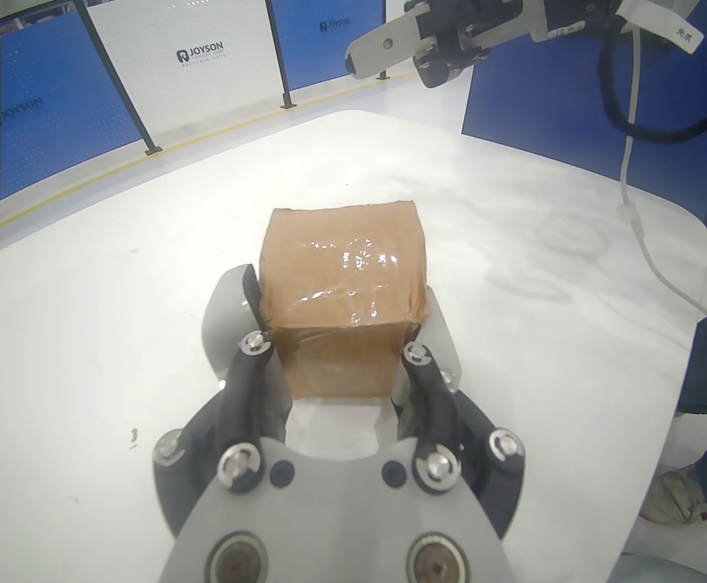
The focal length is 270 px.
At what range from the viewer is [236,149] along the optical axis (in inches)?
17.99

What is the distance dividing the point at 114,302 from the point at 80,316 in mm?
31

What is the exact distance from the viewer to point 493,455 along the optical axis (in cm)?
6.7

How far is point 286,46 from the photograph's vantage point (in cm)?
251.3

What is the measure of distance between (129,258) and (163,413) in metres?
0.197

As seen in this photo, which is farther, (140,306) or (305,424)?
(140,306)

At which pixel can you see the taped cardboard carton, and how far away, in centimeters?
[343,260], 11.7 centimeters

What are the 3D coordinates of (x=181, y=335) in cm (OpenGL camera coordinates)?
(-12.6, -3.4, -20.2)

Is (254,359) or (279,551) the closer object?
(279,551)

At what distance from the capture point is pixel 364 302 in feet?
0.358

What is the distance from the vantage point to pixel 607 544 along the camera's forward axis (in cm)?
10.2

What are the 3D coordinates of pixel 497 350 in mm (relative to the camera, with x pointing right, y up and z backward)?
(101, -39, -171)

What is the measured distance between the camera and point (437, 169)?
0.343 metres

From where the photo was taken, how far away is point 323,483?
5.7 cm

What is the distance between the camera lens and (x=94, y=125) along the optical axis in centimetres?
199.3

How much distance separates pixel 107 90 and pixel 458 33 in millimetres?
2993

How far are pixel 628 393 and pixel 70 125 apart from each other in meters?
3.230

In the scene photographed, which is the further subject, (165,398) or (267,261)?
(165,398)
